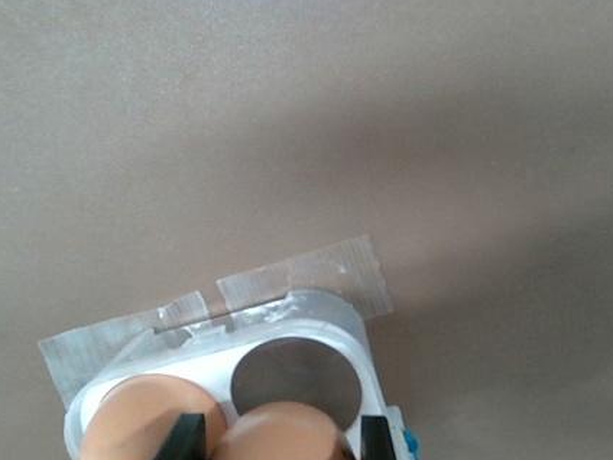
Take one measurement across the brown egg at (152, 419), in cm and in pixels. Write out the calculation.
True size ≈ 4.0 cm
Edges: (83, 442), (215, 399)
Apparent size = √((215 − 83)² + (442 − 399)²) = 139 px
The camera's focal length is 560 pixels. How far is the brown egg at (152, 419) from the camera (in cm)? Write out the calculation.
Distance from the camera = focal length × true size ÷ apparent size = 560 × 4.0 ÷ 139 = 16.1 cm
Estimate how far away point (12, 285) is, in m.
0.202
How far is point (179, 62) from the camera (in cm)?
18.0
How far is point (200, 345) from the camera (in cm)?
17.7
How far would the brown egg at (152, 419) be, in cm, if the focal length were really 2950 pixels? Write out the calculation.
Distance from the camera = focal length × true size ÷ apparent size = 2950 × 4.0 ÷ 139 = 84.9 cm
